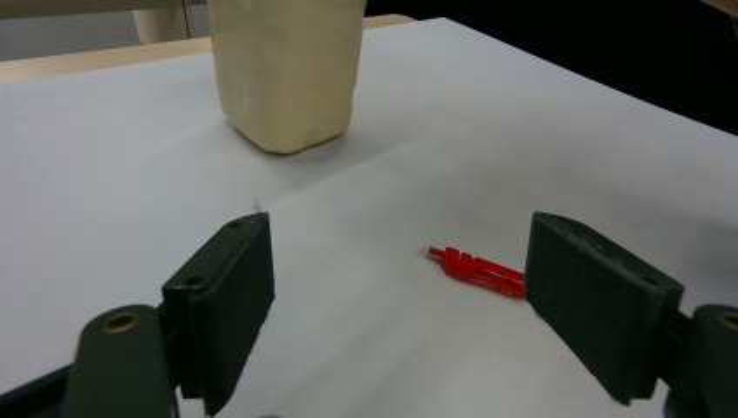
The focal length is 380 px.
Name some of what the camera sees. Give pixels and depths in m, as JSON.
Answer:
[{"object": "red pen", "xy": [476, 267], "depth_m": 0.217}, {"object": "cream cup", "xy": [288, 70], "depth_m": 0.229}]

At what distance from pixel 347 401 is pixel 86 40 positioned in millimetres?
2321

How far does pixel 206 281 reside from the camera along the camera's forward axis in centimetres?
6.6

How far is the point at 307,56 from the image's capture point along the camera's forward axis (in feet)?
0.754

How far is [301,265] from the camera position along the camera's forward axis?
0.692 feet

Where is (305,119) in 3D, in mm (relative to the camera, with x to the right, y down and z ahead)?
(-44, -62, 259)

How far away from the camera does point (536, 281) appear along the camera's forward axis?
3.86 inches

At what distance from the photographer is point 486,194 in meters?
0.286

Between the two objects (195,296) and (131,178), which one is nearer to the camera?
(195,296)

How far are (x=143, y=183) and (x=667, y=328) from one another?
26.6 centimetres

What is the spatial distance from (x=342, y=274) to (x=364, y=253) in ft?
0.068

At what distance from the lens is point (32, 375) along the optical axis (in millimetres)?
148

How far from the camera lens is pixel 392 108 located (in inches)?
14.42

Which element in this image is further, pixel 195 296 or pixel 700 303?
pixel 700 303

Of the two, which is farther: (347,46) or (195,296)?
(347,46)

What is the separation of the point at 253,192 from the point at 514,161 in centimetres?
21.9

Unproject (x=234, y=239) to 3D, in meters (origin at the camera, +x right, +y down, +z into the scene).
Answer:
(-0.029, 0.007, 0.082)

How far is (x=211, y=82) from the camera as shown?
0.355 m
